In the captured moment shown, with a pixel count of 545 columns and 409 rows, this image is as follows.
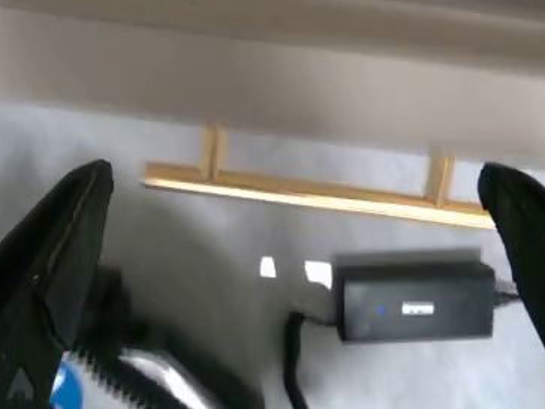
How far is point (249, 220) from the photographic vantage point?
0.620 m

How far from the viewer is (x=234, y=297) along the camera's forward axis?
646 millimetres

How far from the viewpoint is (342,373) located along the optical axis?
68.2 cm

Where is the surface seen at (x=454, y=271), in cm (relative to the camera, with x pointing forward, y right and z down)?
(62.8, 23.1, 8.5)

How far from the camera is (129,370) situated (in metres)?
0.404

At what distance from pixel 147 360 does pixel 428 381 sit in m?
0.441

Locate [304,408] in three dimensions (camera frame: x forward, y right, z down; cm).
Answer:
(66.3, 4.3, 27.2)

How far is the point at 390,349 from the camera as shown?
67.6cm

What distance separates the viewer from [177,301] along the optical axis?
0.647 meters

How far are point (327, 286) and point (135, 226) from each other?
258 millimetres

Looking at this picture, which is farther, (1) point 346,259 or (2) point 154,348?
(1) point 346,259

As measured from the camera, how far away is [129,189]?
2.004 ft

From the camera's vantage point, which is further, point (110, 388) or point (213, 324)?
point (213, 324)

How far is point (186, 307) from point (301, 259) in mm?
165

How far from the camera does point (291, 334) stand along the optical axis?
0.659 meters

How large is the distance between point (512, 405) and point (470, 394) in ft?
0.213

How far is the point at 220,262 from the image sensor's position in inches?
24.90

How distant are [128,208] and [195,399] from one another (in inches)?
10.67

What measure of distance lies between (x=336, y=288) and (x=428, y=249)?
0.130 m

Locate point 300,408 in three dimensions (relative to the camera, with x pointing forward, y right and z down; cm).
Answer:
(66.2, 3.7, 27.1)

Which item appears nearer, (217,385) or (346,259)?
(217,385)
